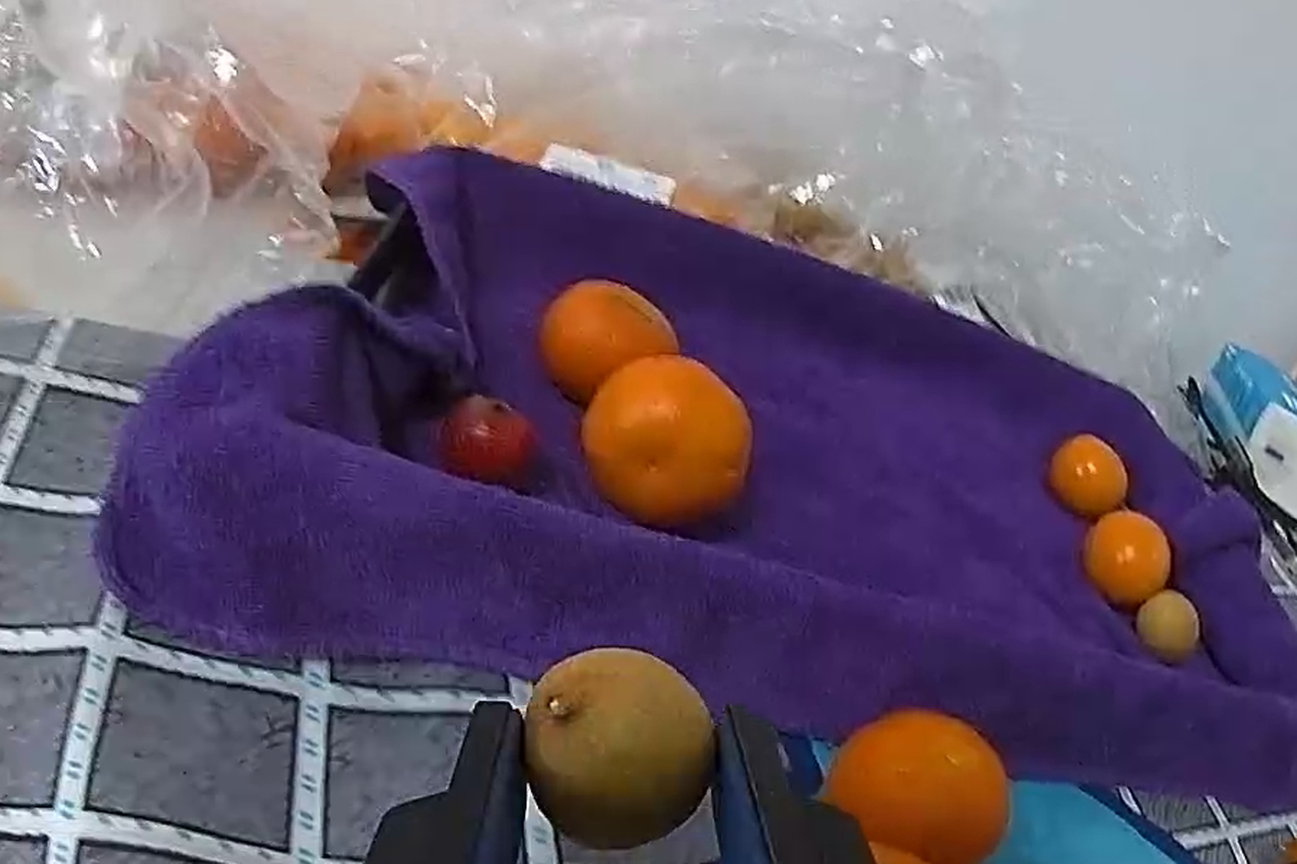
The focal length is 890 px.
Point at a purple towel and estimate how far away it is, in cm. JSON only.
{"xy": [892, 600], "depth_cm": 17.9}
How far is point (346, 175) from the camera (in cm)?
35.3
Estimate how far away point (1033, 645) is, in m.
0.185
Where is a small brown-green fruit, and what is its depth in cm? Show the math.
Position in the image: (621, 747)
Endpoints: (620, 649), (620, 850)
Size in pixels = 850 - 649 = 201 px
Actual size ≈ 2.7 cm
Depth = focal length × actual size / size in pixels = 890 × 2.7 / 201 = 12.0 cm
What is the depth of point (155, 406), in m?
0.160
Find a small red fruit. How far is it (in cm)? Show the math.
Position in the image: (488, 437)
Endpoints: (435, 424), (535, 457)
Size in pixels = √((535 - 435)² + (457 - 424)²) = 105 px
Actual size ≈ 2.5 cm
Depth = focal length × actual size / size in pixels = 890 × 2.5 / 105 = 21.2 cm
